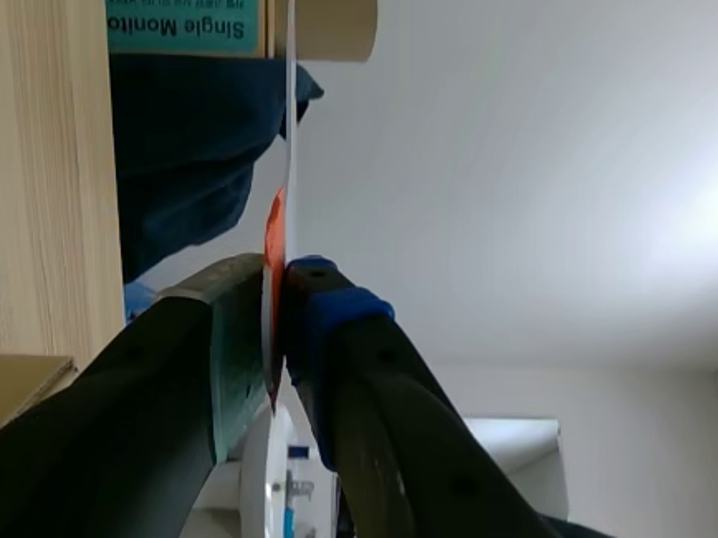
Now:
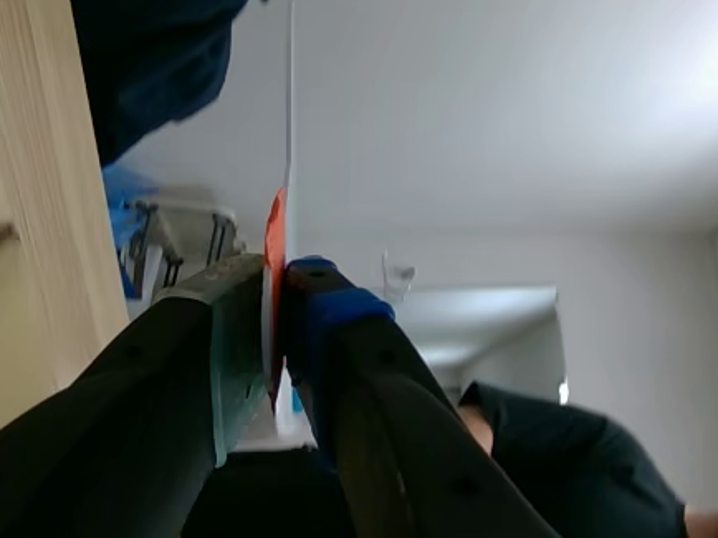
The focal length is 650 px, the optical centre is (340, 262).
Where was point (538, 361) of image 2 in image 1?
[540, 495]
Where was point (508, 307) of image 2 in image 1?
[510, 438]
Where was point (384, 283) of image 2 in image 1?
hidden
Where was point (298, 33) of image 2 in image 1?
[313, 164]
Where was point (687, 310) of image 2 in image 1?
[693, 450]
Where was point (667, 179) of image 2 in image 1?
[667, 316]
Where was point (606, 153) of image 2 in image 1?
[606, 288]
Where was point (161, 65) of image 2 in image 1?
[188, 195]
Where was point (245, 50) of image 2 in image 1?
[261, 177]
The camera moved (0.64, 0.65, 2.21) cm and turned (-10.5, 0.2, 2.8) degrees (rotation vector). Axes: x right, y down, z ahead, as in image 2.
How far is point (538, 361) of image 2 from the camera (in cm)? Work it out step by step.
Match in image 1: (540, 495)
Lens distortion: small
Corrected for the turn = (540, 495) rotated by (10.5, -0.2, -2.8) degrees = (536, 358)
Disparity in y = 358 - 361 = -3 px, too small to triangulate
Depth by eye ≈ 257.2 cm
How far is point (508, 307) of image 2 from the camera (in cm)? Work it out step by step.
Match in image 1: (510, 438)
Lens distortion: small
Corrected for the turn = (510, 438) rotated by (10.5, -0.2, -2.8) degrees = (508, 307)
Disparity in x = 508 - 508 = 0 px, too small to triangulate
Depth by eye ≈ 254.1 cm
